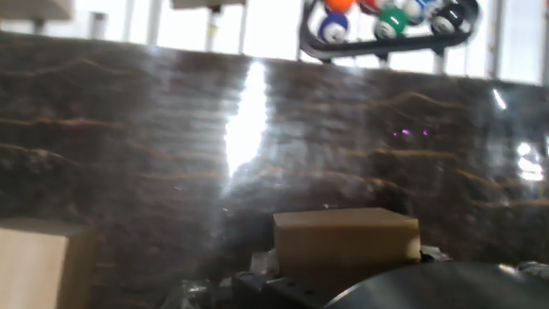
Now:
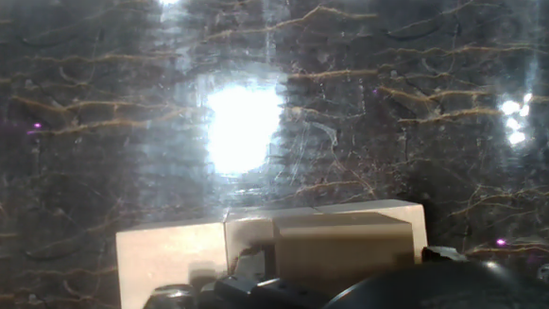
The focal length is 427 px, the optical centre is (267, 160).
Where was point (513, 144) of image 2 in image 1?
out of view
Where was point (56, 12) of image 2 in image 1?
[173, 68]
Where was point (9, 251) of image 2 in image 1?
[105, 281]
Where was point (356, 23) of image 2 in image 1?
[444, 109]
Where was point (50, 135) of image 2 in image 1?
[155, 179]
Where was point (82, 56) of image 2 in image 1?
[192, 110]
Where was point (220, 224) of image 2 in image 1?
hidden
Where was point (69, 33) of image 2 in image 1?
[183, 88]
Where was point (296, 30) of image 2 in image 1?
[387, 109]
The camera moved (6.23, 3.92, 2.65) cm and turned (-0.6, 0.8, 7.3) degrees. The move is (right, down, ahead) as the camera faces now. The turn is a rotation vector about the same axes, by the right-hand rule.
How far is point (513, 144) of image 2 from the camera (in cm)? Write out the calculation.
In image 1: out of view, so can't triangulate
Depth by eye ≈ 31.5 cm
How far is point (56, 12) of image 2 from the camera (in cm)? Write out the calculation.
In image 1: (173, 68)
Lens distortion: small
With the camera's turn undone = (173, 68) rotated by (0.6, -0.8, -7.3) degrees = (155, 76)
Parallax in x = 155 − 56 = 99 px
Pixels from centre = 155 − 267 = -112 px
Depth = (focal length × move right − pixels from centre × move ahead) ÷ parallax = (427 × 6.23 − (-112) × 2.65) ÷ 99 = (2660.21 − (-296.8)) ÷ 99 = 2957.01 ÷ 99 = 29.9 cm
